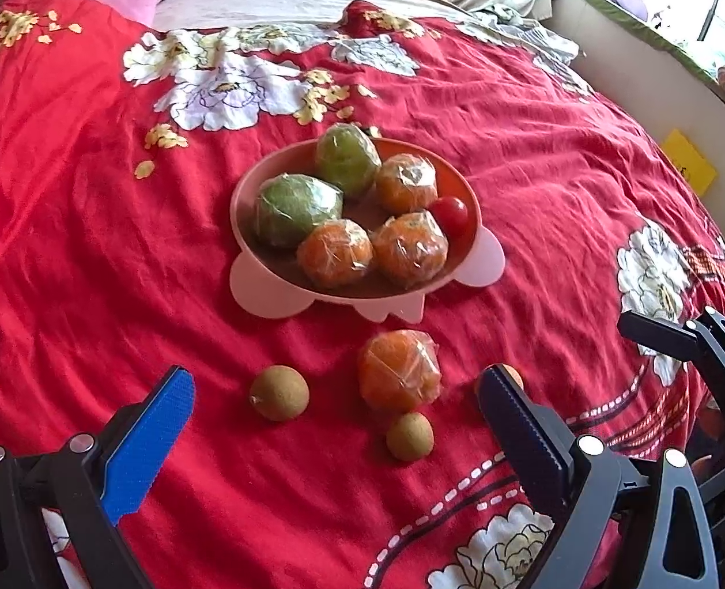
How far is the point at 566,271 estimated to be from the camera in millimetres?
214

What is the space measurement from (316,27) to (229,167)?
384 mm

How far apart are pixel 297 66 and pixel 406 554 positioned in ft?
1.404

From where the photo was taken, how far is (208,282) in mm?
176

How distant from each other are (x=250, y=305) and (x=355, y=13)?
1.575 feet

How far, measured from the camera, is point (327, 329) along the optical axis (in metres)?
0.179

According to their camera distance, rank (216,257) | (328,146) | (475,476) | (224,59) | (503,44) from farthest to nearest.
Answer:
(503,44)
(224,59)
(328,146)
(216,257)
(475,476)

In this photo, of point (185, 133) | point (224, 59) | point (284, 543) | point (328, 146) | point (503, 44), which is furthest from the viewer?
point (503, 44)

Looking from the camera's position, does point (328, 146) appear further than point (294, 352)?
Yes

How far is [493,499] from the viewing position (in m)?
0.149

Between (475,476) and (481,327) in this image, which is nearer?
(475,476)

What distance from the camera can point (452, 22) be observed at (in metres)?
0.491

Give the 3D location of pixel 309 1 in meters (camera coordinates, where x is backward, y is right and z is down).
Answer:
(-0.545, -0.096, -0.606)

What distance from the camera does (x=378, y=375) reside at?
6.01 inches

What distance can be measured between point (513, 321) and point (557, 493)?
0.143 meters

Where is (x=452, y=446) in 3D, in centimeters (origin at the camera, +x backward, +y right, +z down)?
(-16.2, 4.5, 7.6)

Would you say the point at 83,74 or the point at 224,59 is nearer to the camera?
the point at 83,74

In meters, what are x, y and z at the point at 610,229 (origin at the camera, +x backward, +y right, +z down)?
(-0.245, 0.213, -0.051)

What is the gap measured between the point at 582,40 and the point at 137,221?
6.567 ft

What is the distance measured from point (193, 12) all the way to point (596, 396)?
0.825 m

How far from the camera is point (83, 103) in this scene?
0.224 meters

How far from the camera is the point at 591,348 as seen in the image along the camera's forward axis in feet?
0.634

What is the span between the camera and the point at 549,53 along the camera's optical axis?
3.488ft
